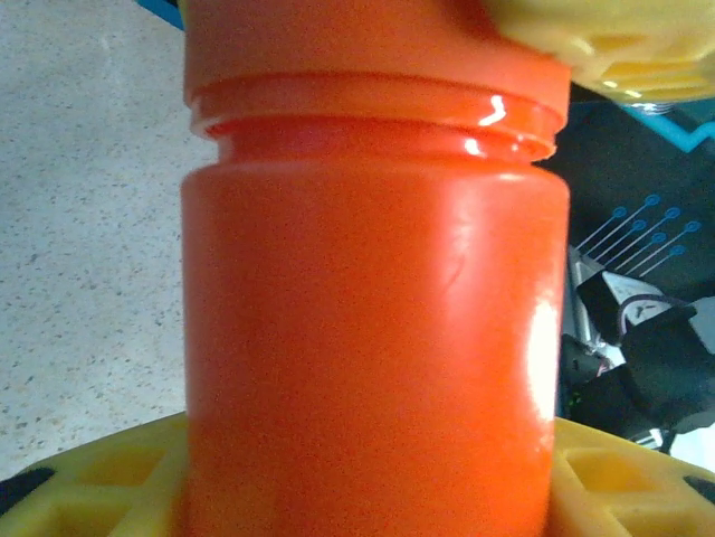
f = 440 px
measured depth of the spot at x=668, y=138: 554mm
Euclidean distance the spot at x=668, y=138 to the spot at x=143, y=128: 628mm
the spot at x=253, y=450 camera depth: 53mm
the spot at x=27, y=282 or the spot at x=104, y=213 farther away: the spot at x=104, y=213
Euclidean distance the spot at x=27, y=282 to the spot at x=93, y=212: 80mm
